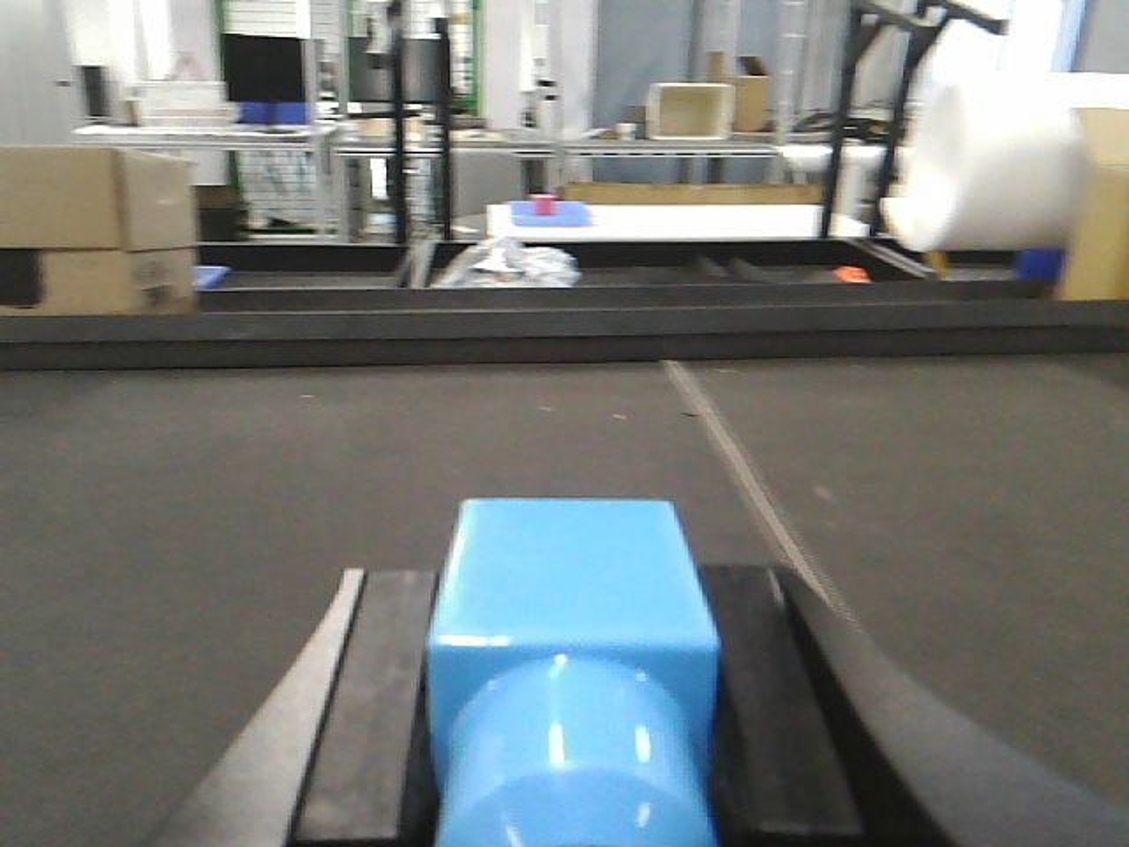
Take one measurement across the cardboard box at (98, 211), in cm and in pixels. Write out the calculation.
True size ≈ 12.0 cm
Endpoints: (98, 149), (98, 247)
Size in the image = 247 − 149 = 98 px
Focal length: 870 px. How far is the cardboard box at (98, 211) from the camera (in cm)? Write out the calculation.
Depth = focal length × true size / size in the image = 870 × 12.0 / 98 = 106.5 cm
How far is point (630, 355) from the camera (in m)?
1.149
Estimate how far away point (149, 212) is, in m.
1.089
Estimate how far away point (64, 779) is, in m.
0.504
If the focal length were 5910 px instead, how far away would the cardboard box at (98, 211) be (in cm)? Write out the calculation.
Depth = focal length × true size / size in the image = 5910 × 12.0 / 98 = 723.7 cm
